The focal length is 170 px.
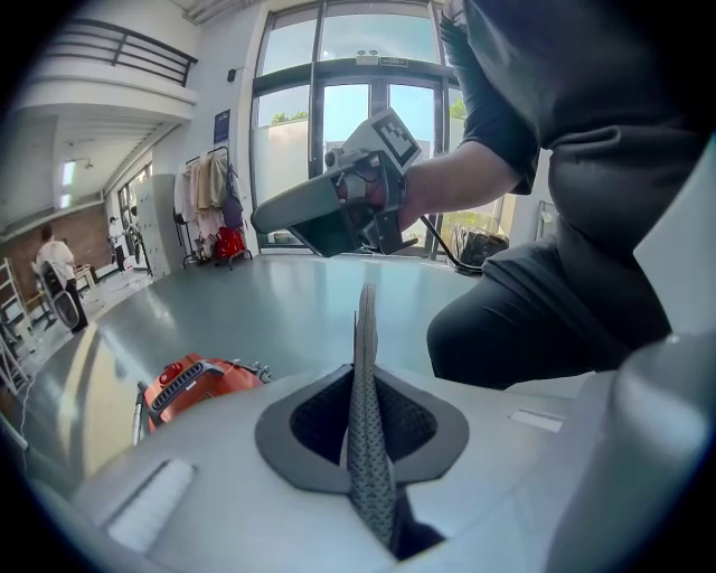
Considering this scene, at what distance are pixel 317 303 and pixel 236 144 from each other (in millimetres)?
2192

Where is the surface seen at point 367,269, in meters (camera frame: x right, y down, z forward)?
(0.105, -0.148, 1.800)

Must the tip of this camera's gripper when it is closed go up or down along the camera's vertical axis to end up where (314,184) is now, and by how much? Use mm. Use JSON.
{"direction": "up", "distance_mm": 140}

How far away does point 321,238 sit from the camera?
0.646 feet

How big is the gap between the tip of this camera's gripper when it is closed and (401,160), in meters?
0.194

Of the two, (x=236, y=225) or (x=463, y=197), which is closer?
(x=463, y=197)

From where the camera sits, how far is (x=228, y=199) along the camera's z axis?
1.525 metres

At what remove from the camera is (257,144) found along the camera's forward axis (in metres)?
1.679

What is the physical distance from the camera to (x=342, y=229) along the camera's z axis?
19.8 centimetres

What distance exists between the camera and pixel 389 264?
1.919m

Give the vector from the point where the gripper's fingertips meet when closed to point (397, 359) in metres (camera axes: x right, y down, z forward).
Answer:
(0.190, 0.329, 0.671)

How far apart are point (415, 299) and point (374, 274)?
52.9 cm

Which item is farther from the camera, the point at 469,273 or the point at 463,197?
the point at 469,273

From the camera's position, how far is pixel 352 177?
0.146m

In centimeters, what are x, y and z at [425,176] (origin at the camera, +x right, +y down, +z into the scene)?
(8.6, -13.6, 18.5)

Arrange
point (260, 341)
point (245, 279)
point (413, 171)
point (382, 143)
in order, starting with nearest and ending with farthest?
1. point (382, 143)
2. point (413, 171)
3. point (260, 341)
4. point (245, 279)

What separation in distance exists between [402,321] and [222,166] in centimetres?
243.3

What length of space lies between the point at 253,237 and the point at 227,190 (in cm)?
74.1

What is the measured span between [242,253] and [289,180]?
116.1cm

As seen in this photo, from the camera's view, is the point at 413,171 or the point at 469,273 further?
the point at 469,273

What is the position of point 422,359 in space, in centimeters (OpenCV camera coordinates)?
(32.6, 39.0, 77.7)

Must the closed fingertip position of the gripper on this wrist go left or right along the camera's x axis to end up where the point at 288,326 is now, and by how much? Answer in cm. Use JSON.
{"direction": "left", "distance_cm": 43.3}

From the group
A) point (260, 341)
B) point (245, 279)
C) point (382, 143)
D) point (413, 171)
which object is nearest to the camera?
point (382, 143)

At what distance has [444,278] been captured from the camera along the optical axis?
163.8cm

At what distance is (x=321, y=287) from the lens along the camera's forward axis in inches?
56.37

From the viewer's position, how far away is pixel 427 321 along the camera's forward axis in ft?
3.446

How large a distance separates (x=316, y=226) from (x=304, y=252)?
2.183 metres
